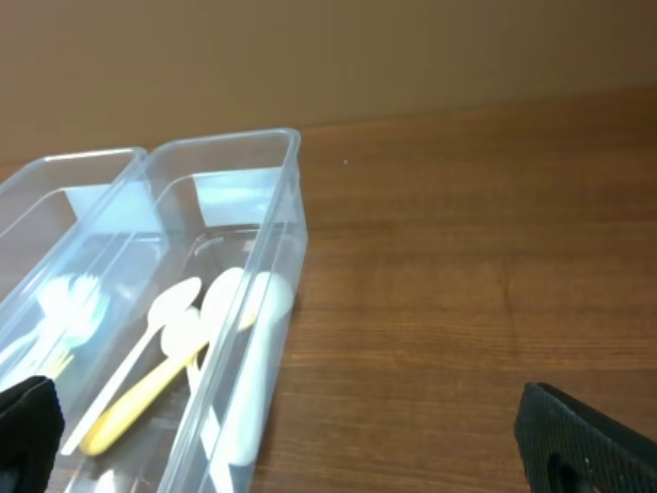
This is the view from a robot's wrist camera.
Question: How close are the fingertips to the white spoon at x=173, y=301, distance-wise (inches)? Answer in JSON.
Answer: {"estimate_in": 11.8}

